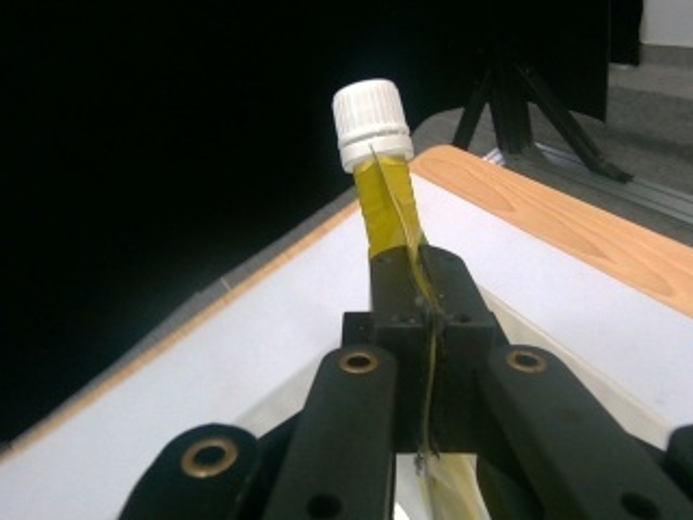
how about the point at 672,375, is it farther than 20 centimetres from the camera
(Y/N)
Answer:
Y
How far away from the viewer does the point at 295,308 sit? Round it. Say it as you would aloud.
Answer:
Forty centimetres
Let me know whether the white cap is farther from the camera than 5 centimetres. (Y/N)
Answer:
Y
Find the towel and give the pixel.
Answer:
Not found
